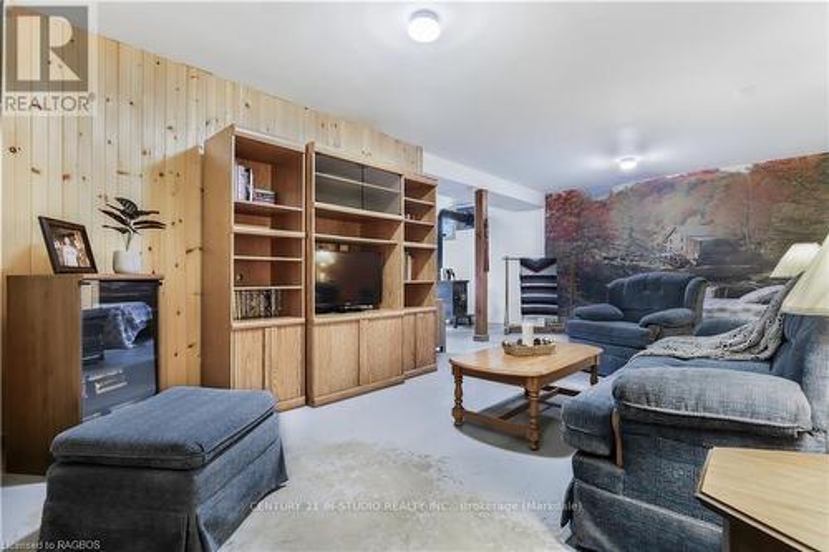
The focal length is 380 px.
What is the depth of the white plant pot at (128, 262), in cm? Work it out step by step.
Endpoints: (112, 261), (141, 261)
Real span ≈ 17.7 cm
Span in the image = 141 - 112 = 29 px
Depth = focal length · real span / span in the image = 380 · 17.7 / 29 = 231.9 cm
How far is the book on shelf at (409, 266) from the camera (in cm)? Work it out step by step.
Endpoints: (409, 253), (408, 280)
Real span ≈ 31.5 cm
Span in the image = √((409 - 408)² + (280 - 253)²) = 27 px
Depth = focal length · real span / span in the image = 380 · 31.5 / 27 = 443.3 cm
